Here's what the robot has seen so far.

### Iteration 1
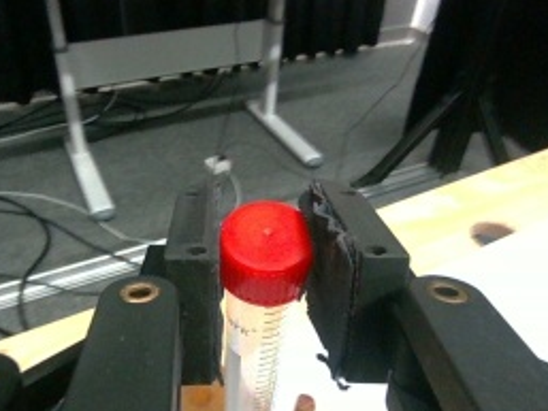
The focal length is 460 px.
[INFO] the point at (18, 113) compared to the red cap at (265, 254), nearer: The red cap at (265, 254)
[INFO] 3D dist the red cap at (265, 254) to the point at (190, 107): 1.95 m
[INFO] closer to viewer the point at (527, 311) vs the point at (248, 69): The point at (527, 311)
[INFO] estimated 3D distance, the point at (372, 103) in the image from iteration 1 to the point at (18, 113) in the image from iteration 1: 1.50 m

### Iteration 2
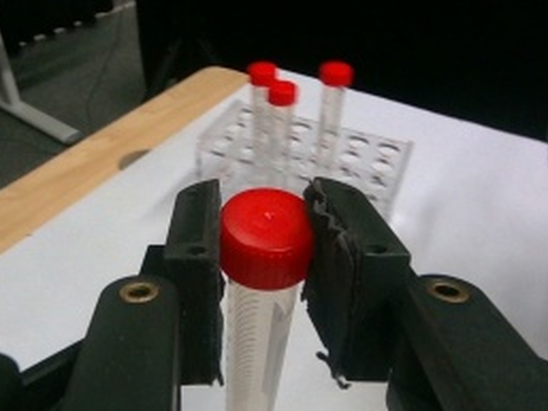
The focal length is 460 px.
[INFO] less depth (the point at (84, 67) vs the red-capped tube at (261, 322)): The red-capped tube at (261, 322)
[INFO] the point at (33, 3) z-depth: 2.05 m
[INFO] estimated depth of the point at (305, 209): 0.10 m
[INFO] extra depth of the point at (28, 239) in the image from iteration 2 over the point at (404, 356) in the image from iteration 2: 0.29 m
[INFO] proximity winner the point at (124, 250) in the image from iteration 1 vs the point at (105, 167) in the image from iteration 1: The point at (124, 250) in the image from iteration 1
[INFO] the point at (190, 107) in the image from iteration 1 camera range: 1.96 m
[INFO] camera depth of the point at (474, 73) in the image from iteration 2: 1.01 m
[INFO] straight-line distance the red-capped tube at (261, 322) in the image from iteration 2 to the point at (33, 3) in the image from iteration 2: 2.45 m
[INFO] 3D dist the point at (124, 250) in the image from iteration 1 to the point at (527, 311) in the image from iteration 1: 1.06 m
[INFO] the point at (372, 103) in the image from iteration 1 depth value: 2.11 m
